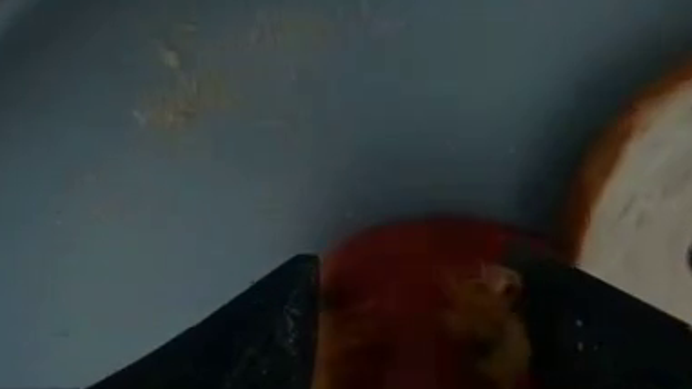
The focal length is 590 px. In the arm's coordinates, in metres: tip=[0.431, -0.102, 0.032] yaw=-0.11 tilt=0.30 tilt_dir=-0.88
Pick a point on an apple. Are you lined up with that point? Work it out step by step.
Apple: pixel (415, 329)
Where the gripper would land: (429, 283)
Gap right in the image ≈ -0.004 m
Gap up in the image ≈ -0.004 m
Image right, in the arm's axes = (cos(yaw), sin(yaw)) = (cos(-0.11), sin(-0.11)) = (0.994, -0.110)
Image up, in the arm's axes = (-sin(yaw), cos(yaw)) = (0.110, 0.994)
Move = gap right · image right + gap up · image up = -0.004 · (0.994, -0.110) + (-0.004) · (0.110, 0.994) = (-0.004, -0.004) m
Target = tip + move = (0.431, -0.102) + (-0.004, -0.004) = (0.427, -0.106) m
Distance to move = √((-0.004)² + (-0.004)²) = 0.006 m
Lined up (within 0.02 m)? 0.006 < 0.02, so yes
